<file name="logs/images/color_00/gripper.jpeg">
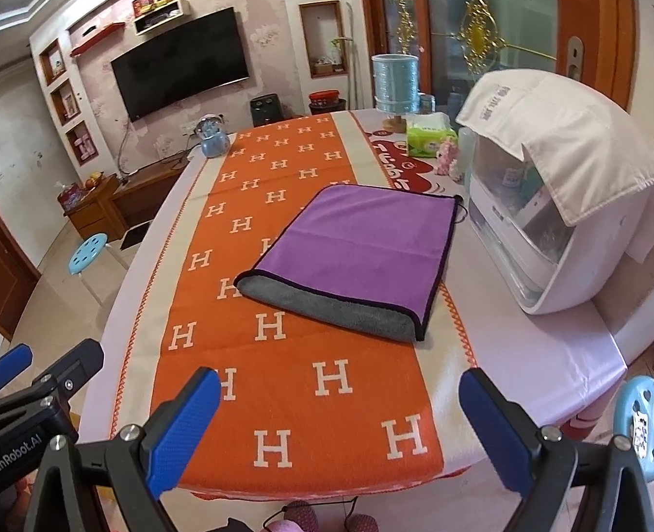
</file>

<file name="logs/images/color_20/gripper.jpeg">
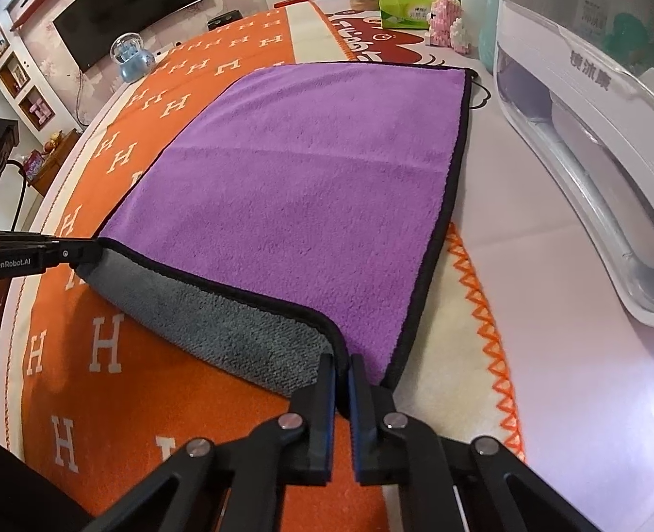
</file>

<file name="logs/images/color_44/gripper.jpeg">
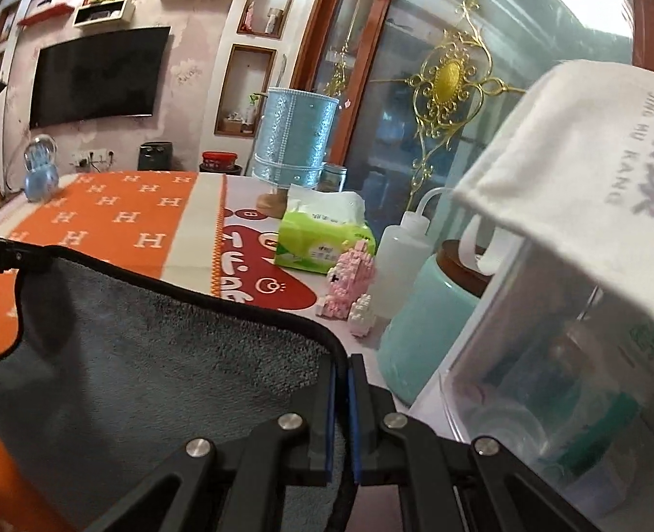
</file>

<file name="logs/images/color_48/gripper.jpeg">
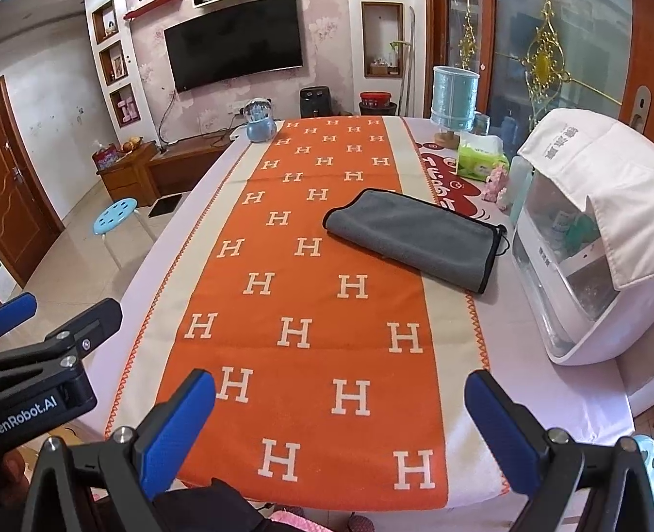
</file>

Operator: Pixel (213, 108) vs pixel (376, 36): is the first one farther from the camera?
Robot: yes
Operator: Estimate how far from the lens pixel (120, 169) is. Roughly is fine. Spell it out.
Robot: two hundred three centimetres
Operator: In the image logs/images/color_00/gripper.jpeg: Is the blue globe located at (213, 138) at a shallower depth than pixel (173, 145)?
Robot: yes
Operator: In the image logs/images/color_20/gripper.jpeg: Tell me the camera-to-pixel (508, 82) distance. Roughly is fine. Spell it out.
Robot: nineteen centimetres
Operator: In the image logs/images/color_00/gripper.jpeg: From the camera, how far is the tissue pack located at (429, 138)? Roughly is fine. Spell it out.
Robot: sixty-seven centimetres
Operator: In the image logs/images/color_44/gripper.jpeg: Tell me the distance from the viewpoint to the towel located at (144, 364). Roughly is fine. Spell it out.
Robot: fifteen centimetres
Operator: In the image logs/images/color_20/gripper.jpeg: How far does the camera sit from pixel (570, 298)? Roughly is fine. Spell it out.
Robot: thirteen centimetres
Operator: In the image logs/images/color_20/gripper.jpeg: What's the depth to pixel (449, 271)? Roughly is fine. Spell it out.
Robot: fifteen centimetres
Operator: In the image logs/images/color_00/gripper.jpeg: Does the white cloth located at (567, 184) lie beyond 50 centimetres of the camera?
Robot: no
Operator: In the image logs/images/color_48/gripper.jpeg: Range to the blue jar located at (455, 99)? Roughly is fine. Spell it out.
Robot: sixty-eight centimetres
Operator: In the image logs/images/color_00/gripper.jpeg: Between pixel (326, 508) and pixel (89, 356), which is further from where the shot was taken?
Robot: pixel (326, 508)
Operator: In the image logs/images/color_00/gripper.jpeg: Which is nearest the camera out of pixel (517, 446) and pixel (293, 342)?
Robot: pixel (517, 446)
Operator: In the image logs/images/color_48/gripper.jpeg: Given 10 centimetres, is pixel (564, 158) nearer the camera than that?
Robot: no
